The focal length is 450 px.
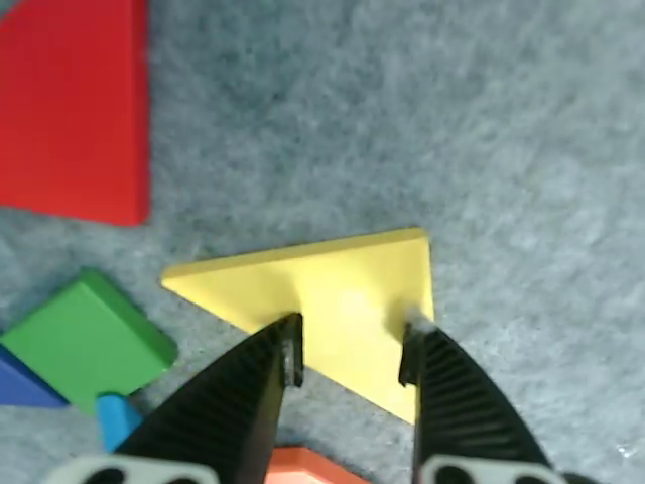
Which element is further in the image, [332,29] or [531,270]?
[531,270]

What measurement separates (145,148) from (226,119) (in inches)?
0.81

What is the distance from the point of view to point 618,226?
119 mm

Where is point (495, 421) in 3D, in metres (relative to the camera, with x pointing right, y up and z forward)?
(0.030, -0.034, 0.085)

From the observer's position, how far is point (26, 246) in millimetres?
126

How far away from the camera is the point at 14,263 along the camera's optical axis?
12.8 cm

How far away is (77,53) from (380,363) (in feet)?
0.352

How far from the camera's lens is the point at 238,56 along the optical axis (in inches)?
4.12

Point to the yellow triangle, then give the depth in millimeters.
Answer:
(343, 292), 122 millimeters

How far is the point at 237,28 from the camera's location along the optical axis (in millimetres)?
102

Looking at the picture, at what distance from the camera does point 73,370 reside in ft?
0.433

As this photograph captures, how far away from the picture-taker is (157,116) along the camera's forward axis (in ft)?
0.363

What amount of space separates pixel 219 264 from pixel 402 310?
2.02 inches

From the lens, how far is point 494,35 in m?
0.101

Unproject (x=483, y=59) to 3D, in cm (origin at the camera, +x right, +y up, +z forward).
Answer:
(3.4, 4.1, 10.4)

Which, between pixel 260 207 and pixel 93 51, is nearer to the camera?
pixel 93 51

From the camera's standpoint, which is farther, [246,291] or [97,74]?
[246,291]

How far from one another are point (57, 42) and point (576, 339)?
0.497 feet
